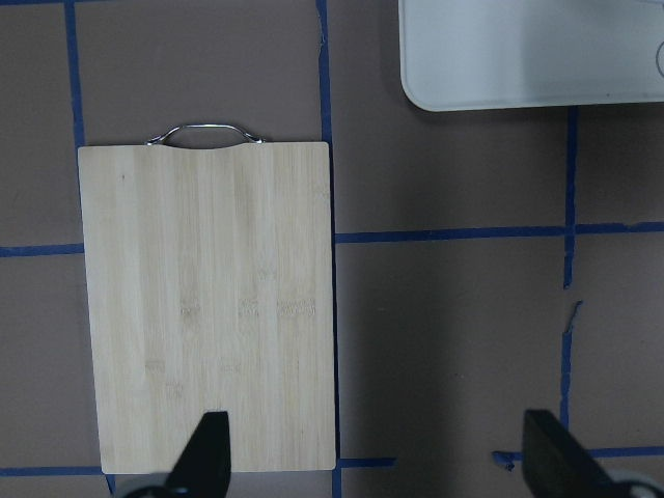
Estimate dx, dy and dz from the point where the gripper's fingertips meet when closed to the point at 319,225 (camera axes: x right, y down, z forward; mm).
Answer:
(-28, -82, 304)

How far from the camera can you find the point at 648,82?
46.0 cm

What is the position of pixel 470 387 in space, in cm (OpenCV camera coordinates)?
(14.0, 14.1, 49.7)

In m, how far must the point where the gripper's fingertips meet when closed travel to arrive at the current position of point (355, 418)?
0.360

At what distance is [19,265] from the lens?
478mm

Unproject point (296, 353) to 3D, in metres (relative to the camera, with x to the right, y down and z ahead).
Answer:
(-0.038, 0.102, 0.480)

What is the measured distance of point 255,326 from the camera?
0.475 m

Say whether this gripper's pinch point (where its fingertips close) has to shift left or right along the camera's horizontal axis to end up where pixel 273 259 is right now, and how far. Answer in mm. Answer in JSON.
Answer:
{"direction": "left", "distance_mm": 72}

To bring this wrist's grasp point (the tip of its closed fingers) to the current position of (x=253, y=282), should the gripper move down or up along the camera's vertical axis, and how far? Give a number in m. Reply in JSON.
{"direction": "up", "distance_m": 0.026}

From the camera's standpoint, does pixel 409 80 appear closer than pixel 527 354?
Yes

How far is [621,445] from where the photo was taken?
50.6cm

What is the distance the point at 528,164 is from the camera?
1.543 feet

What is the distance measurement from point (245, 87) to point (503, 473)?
476 mm

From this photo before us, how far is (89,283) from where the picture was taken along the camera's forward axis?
18.44 inches

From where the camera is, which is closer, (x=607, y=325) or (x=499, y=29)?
(x=499, y=29)

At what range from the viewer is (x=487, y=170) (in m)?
0.471

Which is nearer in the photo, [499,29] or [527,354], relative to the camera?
[499,29]

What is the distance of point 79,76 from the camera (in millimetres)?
458

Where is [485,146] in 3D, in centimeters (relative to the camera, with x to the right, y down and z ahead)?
(14.6, -10.1, 46.8)

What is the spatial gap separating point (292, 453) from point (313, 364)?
0.318 feet

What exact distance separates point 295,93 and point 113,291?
10.24 inches

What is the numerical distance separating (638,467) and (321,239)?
1.367 ft

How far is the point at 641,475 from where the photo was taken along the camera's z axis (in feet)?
1.672

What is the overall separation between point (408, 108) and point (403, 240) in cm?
12.8
